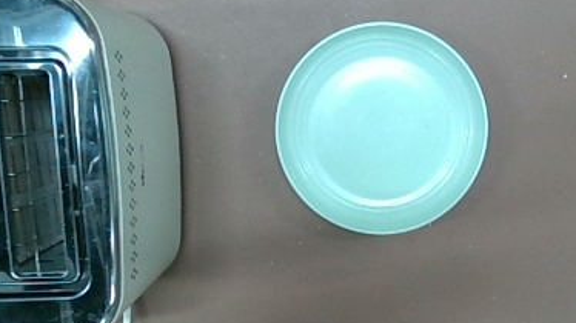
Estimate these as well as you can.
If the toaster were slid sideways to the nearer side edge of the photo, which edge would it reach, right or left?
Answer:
left
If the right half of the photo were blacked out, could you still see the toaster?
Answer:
yes
